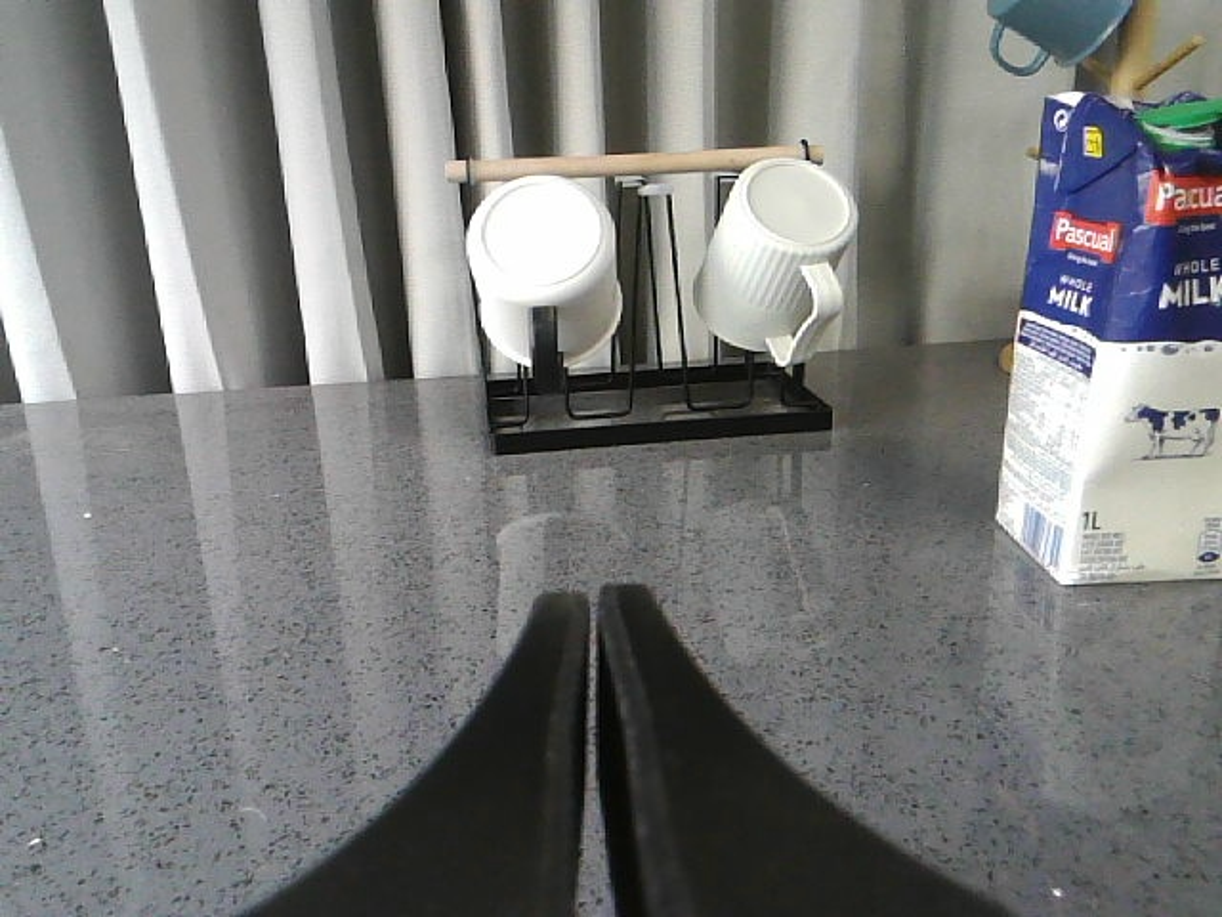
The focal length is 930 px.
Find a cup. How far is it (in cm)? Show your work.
Location: (787, 224)
Edges: (744, 348), (821, 169)
Apparent size = √((821 − 744)² + (348 − 169)²) = 195 px
Physical size ≈ 11.8 cm
Distance from the camera = focal length × physical size / apparent size = 930 × 11.8 / 195 = 56.3 cm
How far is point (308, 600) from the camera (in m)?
0.419
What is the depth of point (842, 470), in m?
0.543
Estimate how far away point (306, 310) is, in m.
0.742
